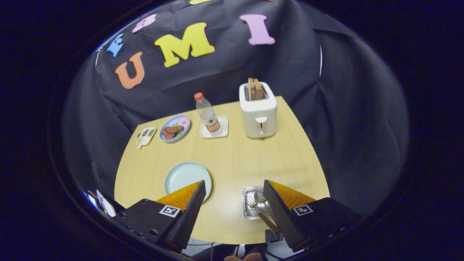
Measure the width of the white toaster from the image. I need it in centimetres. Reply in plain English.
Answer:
11.7 centimetres, roughly.
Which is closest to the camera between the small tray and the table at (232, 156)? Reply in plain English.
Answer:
The table is closest.
